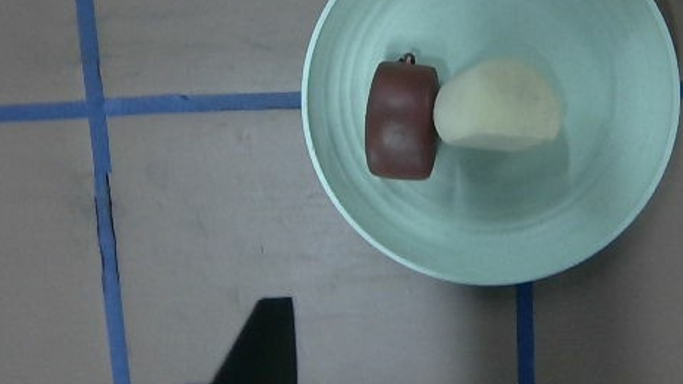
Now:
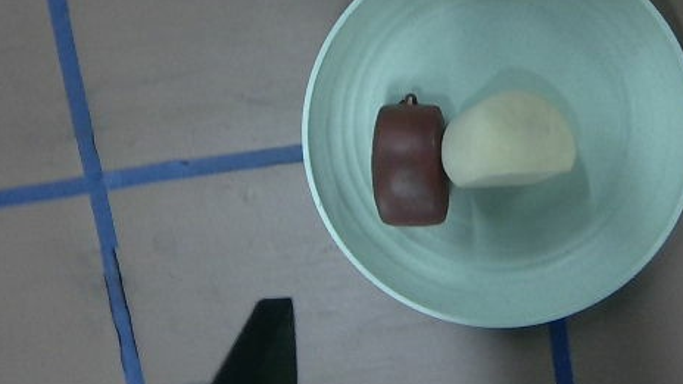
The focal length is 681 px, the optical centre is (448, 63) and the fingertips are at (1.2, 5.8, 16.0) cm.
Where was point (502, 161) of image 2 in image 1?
[490, 123]
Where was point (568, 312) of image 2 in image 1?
[537, 277]
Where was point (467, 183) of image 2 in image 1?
[455, 140]
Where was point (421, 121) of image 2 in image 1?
[417, 79]
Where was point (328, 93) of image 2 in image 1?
[331, 44]
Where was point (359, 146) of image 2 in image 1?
[355, 99]
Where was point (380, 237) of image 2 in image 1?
[366, 188]
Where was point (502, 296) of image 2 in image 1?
[477, 256]
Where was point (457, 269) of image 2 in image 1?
[435, 226]
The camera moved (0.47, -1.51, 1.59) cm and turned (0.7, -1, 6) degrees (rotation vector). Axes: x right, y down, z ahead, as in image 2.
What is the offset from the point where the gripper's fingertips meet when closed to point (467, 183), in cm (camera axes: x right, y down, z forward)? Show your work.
In image 1: (455, 140)
Lens distortion: small
Corrected for the turn = (455, 140) rotated by (-0.7, 1, -6) degrees = (475, 147)
Parallax in y = 147 - 183 = -36 px
Pixels from centre = 147 - 63 = 84 px
Depth = (focal length * move down - pixels from centre * move ahead) / parallax = (681 * (-1.51) - 84 * 1.59) / (-36) = (-1028.31 - 133.56) / (-36) = -1161.87 / (-36) = 32.3 cm
Right of the camera = (x - centre x) * depth / focal length = (467 - 448) * 32.3 / 681 = 0.9 cm
Down from the camera = (y - centre y) * depth / focal length = (183 - 63) * 32.3 / 681 = 5.7 cm
Offset = (right, down, depth) - fingertips = (0.9, 5.7, 32.3) - (1.2, 5.8, 16.0) = (-0.3, -0.1, 16.3) cm
Would the fingertips close on that exact spot? no
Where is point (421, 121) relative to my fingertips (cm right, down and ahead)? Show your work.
In image 1: (417, 79)
Lens distortion: small
Corrected for the turn = (417, 79) rotated by (-0.7, 1, -6) degrees = (431, 90)
Parallax in y = 90 - 121 = -31 px
Pixels from centre = 90 - 63 = 27 px
Depth = (focal length * move down - pixels from centre * move ahead) / parallax = (681 * (-1.51) - 27 * 1.59) / (-31) = (-1028.31 - 42.93) / (-31) = -1071.24 / (-31) = 34.6 cm
Right of the camera = (x - centre x) * depth / focal length = (421 - 448) * 34.6 / 681 = -1.4 cm
Down from the camera = (y - centre y) * depth / focal length = (121 - 63) * 34.6 / 681 = 2.9 cm
Offset = (right, down, depth) - fingertips = (-1.4, 2.9, 34.6) - (1.2, 5.8, 16.0) = (-2.6, -2.9, 18.6) cm
Would the fingertips close on that exact spot? no
